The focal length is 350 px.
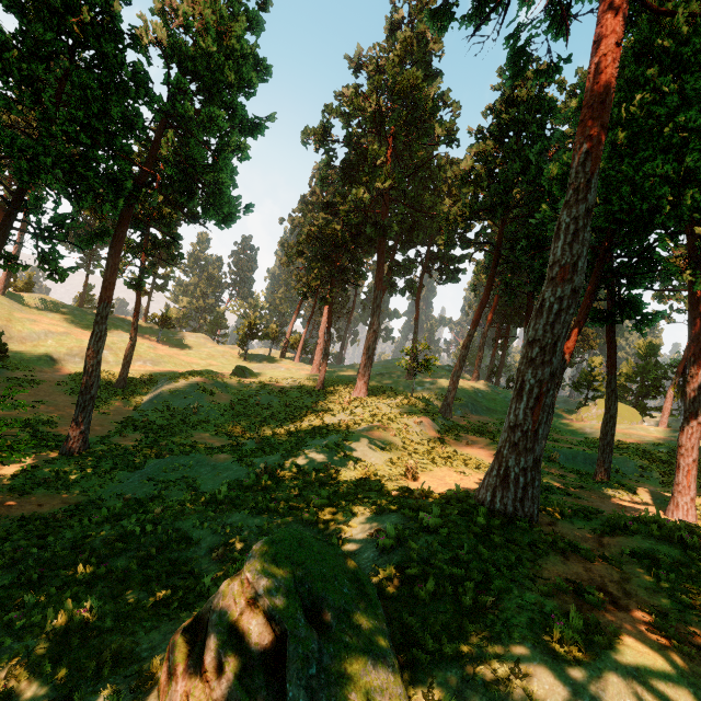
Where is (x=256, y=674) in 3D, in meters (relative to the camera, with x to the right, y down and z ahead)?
(-1.15, 3.98, 4.31)

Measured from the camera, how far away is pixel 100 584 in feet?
29.2

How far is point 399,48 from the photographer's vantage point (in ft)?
110

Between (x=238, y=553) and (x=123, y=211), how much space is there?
18.2m

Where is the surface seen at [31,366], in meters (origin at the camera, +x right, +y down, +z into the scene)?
(-27.03, 1.34, 29.67)

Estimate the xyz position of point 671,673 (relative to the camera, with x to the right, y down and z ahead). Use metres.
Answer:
(4.63, 4.64, 5.04)

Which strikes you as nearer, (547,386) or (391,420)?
(547,386)

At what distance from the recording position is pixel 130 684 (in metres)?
5.41

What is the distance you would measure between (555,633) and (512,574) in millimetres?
1680

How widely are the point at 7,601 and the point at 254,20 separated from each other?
2833 centimetres

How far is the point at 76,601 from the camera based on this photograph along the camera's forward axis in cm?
838

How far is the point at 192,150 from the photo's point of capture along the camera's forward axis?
20422 mm

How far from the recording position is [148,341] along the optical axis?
48.9 meters

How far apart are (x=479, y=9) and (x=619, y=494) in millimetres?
23669

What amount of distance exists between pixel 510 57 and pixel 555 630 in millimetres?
22667

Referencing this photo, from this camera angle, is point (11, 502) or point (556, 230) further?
point (11, 502)

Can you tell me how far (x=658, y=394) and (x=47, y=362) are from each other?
7695cm

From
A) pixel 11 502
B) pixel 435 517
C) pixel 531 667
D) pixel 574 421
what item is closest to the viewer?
pixel 531 667

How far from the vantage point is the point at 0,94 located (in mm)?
14078

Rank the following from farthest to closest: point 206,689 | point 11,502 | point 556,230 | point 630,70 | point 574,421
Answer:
point 574,421 > point 630,70 > point 11,502 > point 556,230 > point 206,689

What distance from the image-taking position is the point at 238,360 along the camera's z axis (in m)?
51.5

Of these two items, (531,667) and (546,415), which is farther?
(546,415)

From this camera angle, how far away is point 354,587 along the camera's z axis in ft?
18.5
